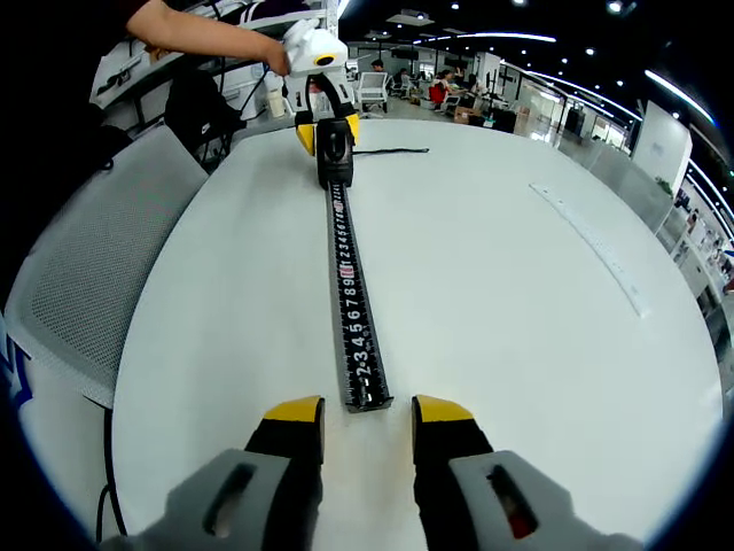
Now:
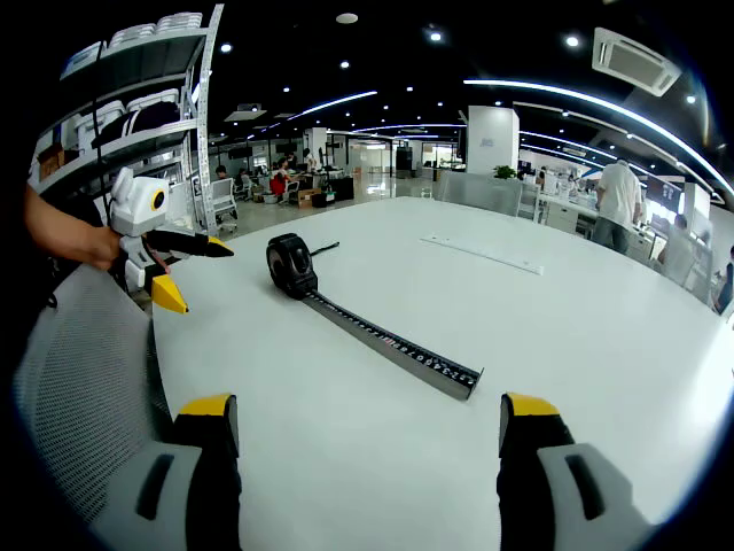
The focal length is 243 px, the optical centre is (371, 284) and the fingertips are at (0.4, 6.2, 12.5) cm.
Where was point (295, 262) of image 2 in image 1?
[326, 146]
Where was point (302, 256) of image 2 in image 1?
[334, 141]
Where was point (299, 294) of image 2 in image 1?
[326, 183]
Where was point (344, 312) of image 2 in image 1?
[345, 217]
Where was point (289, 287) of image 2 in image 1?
[320, 173]
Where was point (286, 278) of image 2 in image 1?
[320, 162]
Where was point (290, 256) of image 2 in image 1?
[323, 139]
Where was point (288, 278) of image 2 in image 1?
[321, 162]
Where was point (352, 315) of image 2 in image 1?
[352, 223]
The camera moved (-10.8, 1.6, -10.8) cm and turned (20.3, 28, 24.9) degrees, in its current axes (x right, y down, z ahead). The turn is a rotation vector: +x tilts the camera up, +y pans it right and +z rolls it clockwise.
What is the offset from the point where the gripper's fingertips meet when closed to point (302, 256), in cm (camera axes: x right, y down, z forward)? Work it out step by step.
Same point in image 1: (334, 141)
Lens distortion: large, but it has little effect on this depth
Corrected for the turn = (334, 141) rotated by (-20.3, -28, -24.9) degrees = (157, 276)
Parallax in x = 157 - 302 = -145 px
Pixels from centre = 157 - 371 = -214 px
Depth = (focal length × move right - pixels from centre × move ahead) / parallax = (243 × (-10.8) - (-214) × (-10.8)) / (-145) = (-2624.4 - 2311.2) / (-145) = -4935.6 / (-145) = 34.0 cm
Right of the camera ≈ -10.0 cm
Down from the camera ≈ -4.0 cm
Offset = (right, down, depth) - fingertips = (-10.0, -4.0, 34.0) - (0.4, 6.2, 12.5) = (-10.4, -10.2, 21.5) cm
Is that point where the fingertips would close? no
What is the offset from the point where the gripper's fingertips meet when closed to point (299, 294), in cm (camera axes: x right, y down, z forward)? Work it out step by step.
Same point in image 1: (326, 183)
Lens distortion: small
Corrected for the turn = (326, 183) rotated by (-20.3, -28, -24.9) degrees = (159, 322)
Parallax in x = 159 - 299 = -140 px
Pixels from centre = 159 - 371 = -212 px
Depth = (focal length × move right - pixels from centre × move ahead) / parallax = (243 × (-10.8) - (-212) × (-10.8)) / (-140) = (-2624.4 - 2289.6) / (-140) = -4914 / (-140) = 35.1 cm
Right of the camera ≈ -10.7 cm
Down from the camera ≈ 1.5 cm
Offset = (right, down, depth) - fingertips = (-10.7, 1.5, 35.1) - (0.4, 6.2, 12.5) = (-11.1, -4.7, 22.6) cm
Is that point where the fingertips would close? no
